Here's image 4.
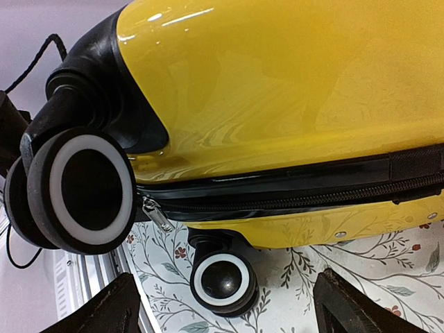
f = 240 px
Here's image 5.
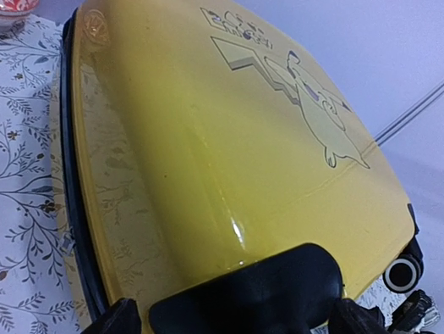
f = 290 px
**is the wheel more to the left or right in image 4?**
Left.

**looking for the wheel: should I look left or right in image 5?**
Right.

